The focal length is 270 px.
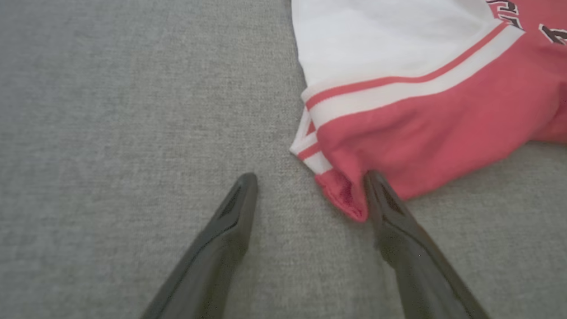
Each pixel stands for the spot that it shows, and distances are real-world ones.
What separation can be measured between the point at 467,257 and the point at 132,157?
0.13 m

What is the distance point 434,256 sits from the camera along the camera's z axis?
6.5 cm

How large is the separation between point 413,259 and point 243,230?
0.05 m

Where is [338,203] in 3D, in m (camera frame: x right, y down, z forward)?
(0.020, 0.016, 0.097)

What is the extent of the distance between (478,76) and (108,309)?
0.17 meters

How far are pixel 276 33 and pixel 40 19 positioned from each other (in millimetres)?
113

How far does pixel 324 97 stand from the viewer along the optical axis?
0.349ft

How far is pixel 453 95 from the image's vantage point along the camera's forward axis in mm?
113

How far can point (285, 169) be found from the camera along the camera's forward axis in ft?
0.35

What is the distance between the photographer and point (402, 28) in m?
0.14

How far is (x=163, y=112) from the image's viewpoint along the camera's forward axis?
113 millimetres

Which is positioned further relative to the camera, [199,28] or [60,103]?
[199,28]

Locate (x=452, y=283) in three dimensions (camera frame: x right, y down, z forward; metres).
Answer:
(0.038, 0.028, 0.058)

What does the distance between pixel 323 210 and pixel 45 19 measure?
15.9 cm

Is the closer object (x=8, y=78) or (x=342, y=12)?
(x=8, y=78)

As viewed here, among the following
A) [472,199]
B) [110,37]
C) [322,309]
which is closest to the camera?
[322,309]

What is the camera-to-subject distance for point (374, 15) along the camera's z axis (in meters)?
0.14

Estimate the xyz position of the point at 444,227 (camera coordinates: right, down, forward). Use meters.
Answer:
(0.063, 0.027, 0.101)

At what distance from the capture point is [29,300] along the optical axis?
0.08 metres

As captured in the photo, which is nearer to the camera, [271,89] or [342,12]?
[271,89]

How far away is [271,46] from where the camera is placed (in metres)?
0.14

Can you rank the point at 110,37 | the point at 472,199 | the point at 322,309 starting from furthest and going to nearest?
the point at 110,37, the point at 472,199, the point at 322,309

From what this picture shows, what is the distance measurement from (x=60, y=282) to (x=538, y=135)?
0.20 m
